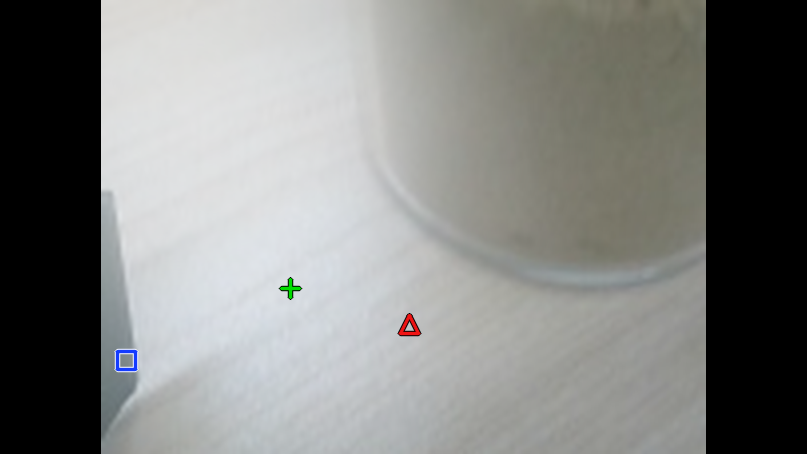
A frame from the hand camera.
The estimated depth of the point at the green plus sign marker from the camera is 10.8 cm.
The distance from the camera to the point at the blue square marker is 9.0 cm.
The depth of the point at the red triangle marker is 10.5 cm.
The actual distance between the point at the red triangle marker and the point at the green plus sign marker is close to 1.6 cm.
